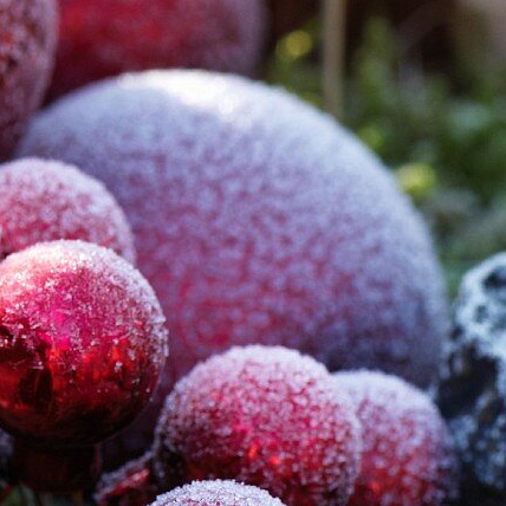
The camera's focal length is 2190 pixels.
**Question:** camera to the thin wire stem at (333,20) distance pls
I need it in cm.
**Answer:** 34.8 centimetres

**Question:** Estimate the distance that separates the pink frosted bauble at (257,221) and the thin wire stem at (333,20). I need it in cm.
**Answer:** 7.7 centimetres

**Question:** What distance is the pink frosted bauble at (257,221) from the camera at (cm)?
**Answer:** 27.9 centimetres

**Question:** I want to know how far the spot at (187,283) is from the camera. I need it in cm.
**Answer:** 27.4 centimetres

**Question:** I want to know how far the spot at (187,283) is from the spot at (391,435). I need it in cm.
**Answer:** 3.3 centimetres

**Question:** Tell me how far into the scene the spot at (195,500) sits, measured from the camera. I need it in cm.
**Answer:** 23.1 centimetres

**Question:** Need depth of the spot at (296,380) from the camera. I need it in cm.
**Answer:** 24.6 centimetres

